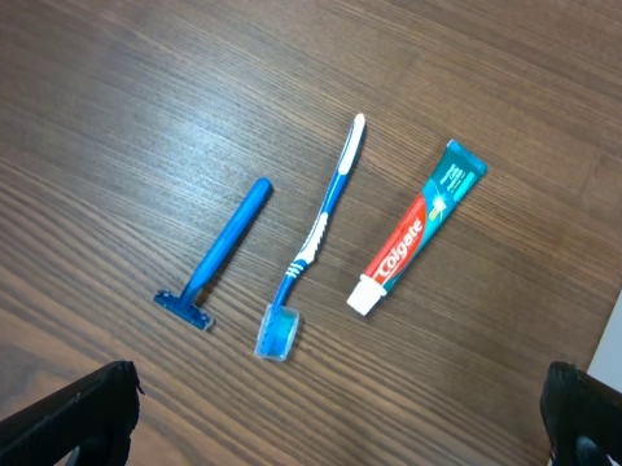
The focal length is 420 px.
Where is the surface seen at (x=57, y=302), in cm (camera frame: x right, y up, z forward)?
(-17.6, -4.8, 30.5)

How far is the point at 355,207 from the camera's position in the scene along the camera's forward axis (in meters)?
0.31

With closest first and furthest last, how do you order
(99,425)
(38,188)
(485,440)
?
(99,425) < (485,440) < (38,188)

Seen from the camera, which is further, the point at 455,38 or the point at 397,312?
the point at 455,38

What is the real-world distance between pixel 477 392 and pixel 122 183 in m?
0.30

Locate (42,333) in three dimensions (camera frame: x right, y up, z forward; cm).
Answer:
(-18.5, -7.0, 30.3)

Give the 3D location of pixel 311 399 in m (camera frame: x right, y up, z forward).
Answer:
(0.001, -0.116, 0.292)

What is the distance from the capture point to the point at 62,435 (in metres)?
0.07

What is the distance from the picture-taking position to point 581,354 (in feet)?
0.95

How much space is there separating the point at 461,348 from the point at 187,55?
30.0 cm

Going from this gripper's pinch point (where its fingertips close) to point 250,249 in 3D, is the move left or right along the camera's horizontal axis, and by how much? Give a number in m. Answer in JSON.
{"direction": "left", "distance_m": 0.049}

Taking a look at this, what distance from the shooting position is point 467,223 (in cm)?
30.5

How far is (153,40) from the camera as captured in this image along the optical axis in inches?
12.98

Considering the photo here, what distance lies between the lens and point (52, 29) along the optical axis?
333 millimetres

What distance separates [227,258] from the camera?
0.31 m

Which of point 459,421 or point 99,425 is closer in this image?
point 99,425

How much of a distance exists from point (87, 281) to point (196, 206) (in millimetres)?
92

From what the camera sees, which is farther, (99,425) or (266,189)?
(266,189)

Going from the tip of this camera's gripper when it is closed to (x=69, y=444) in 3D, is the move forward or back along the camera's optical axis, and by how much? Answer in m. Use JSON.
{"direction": "back", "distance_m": 0.019}

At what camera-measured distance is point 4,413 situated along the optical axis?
0.975 ft

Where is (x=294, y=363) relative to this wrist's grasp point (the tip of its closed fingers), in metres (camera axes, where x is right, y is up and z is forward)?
(-0.017, -0.057, 0.201)

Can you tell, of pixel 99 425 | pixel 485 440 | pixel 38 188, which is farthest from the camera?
pixel 38 188

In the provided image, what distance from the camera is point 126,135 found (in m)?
0.32

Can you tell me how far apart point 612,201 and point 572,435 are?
29.5 centimetres

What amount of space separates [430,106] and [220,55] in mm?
166

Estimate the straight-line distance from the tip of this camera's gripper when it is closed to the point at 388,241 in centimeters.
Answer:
20.2

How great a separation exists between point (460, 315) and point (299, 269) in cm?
12.0
